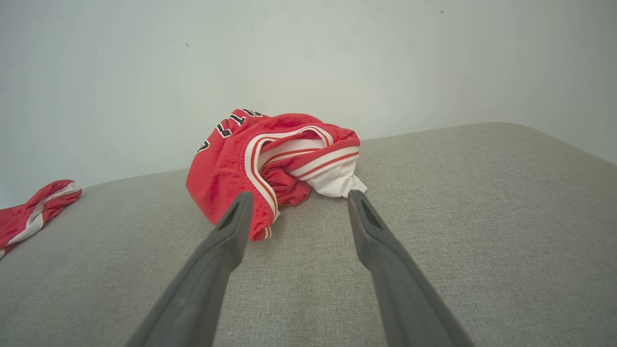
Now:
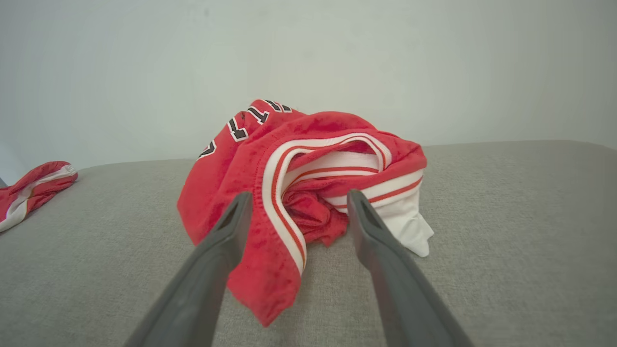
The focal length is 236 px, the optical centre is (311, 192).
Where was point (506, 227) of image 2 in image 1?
[418, 180]
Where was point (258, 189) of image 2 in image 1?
[242, 164]
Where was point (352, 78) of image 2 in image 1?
[313, 91]
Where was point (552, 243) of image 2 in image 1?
[448, 186]
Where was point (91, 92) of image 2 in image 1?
[85, 120]
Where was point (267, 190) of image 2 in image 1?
[248, 165]
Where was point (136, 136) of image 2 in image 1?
[128, 156]
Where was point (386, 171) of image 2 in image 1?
[327, 147]
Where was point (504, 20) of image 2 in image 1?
[426, 35]
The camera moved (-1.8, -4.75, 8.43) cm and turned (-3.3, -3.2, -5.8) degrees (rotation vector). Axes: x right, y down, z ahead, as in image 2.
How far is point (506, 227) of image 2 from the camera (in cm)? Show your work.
In image 1: (418, 180)
Lens distortion: small
Corrected for the turn = (418, 180) rotated by (3.3, 3.2, 5.8) degrees = (436, 178)
Shift in x = 436 - 506 = -70 px
Pixels from centre = 436 - 311 = 125 px
Depth = (focal length * move right - pixels from centre * move ahead) / shift = (236 * (-1.8) - 125 * 8.43) / (-70) = (-424.8 - 1053.75) / (-70) = -1478.55 / (-70) = 21.1 cm
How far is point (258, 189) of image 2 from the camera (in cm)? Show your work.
In image 1: (242, 164)
Lens distortion: small
Corrected for the turn = (242, 164) rotated by (3.3, 3.2, 5.8) degrees = (259, 144)
Shift in y = 144 - 189 = -45 px
Pixels from centre = 144 - 192 = -48 px
Depth = (focal length * move down - pixels from centre * move ahead) / shift = (236 * (-4.75) - (-48) * 8.43) / (-45) = (-1121 - (-404.64)) / (-45) = -716.36 / (-45) = 15.9 cm
